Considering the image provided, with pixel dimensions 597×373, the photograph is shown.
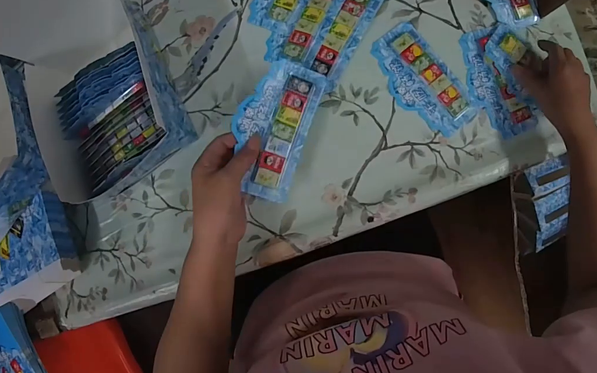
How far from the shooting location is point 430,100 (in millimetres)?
401

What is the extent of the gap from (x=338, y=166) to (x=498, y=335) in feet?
0.855

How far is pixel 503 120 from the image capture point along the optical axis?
1.288 feet

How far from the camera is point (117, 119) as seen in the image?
0.397m

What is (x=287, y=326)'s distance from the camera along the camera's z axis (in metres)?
0.340

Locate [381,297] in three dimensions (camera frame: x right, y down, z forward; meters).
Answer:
(0.080, 0.110, 0.339)

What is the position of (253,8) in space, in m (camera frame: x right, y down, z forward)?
(-0.066, -0.225, 0.419)

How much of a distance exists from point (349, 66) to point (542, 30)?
28.3cm

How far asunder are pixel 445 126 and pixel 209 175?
27.5cm

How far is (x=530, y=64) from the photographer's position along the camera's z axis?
37.2cm

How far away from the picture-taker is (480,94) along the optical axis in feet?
1.300

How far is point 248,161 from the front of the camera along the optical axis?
1.212 ft

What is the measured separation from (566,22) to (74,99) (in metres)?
0.672

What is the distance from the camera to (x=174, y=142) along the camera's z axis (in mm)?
378

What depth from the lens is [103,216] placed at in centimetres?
45.0

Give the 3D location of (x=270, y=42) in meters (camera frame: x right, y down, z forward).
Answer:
(-0.040, -0.177, 0.420)
